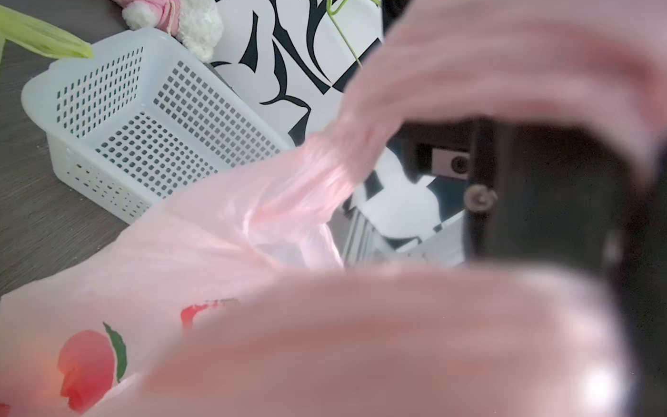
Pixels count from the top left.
[request] What distance is there between the surface at (26,137) and the surface at (165,134)?
[reply] 17.5 cm
[request] In this picture, how far from the camera is the surface at (26,137)?
[reply] 34.6 cm
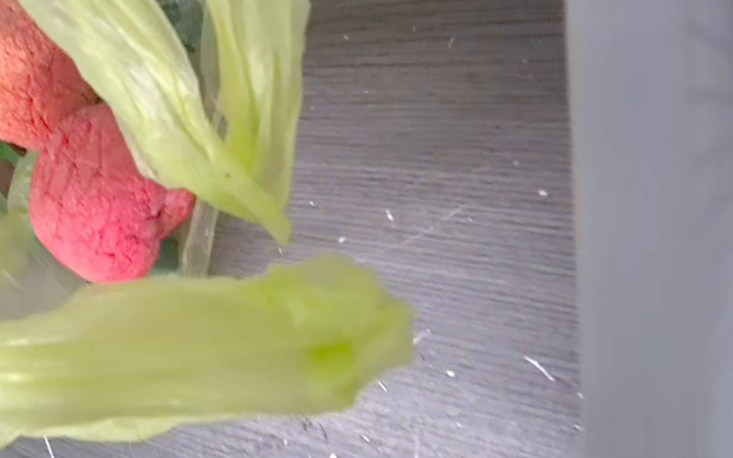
[request] What distance is there between the surface at (534,237) and the desk at (420,20)?
[reply] 7.1 cm
[request] In this picture, how far from the camera is the desk at (420,20)?
[reply] 20.6 cm
